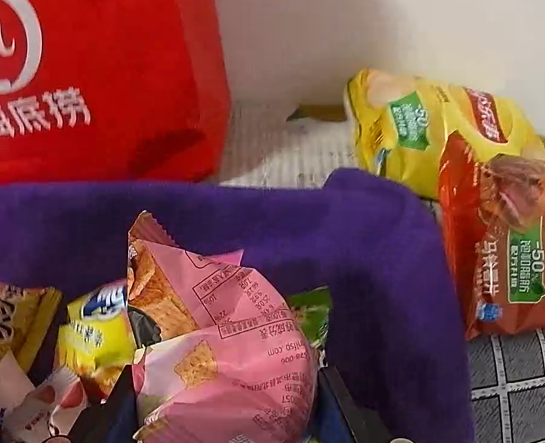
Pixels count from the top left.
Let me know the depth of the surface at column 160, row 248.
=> The surface at column 160, row 248 sits 103 millimetres from the camera.
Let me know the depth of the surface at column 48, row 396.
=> The surface at column 48, row 396 sits 139 millimetres from the camera.
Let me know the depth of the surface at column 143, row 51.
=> The surface at column 143, row 51 sits 170 millimetres from the camera.
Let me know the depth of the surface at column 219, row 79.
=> The surface at column 219, row 79 sits 264 millimetres from the camera.
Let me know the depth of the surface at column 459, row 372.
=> The surface at column 459, row 372 sits 147 millimetres from the camera.
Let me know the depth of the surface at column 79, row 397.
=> The surface at column 79, row 397 sits 133 millimetres from the camera.
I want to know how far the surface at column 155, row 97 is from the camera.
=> The surface at column 155, row 97 has a depth from the camera of 195 millimetres.
